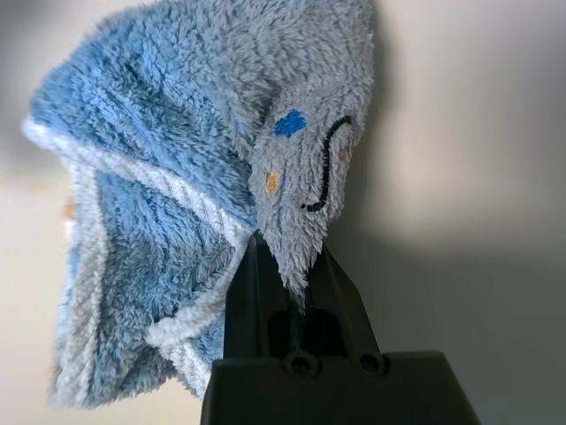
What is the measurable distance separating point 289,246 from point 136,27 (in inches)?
3.50

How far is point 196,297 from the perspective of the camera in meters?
0.120

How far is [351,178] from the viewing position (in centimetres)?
14.9

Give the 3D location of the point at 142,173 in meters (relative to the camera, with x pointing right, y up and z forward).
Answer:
(-0.045, 0.013, 0.116)

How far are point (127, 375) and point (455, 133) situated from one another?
0.149 m

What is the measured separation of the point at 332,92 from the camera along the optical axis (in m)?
0.108

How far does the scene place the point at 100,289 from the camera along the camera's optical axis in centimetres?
11.3

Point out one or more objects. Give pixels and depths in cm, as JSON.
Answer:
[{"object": "rag", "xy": [177, 168], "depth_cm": 11.4}]

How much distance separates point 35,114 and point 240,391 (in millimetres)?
109

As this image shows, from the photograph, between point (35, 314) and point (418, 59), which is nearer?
point (418, 59)

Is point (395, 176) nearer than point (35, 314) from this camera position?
Yes

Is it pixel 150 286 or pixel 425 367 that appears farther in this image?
pixel 150 286

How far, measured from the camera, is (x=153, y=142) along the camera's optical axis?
11.4cm

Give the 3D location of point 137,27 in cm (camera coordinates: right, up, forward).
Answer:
(-4.7, 6.1, 11.5)

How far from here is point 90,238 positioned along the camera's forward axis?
0.379 ft

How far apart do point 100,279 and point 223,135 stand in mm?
62

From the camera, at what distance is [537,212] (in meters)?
0.128

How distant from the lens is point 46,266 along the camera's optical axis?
0.699ft
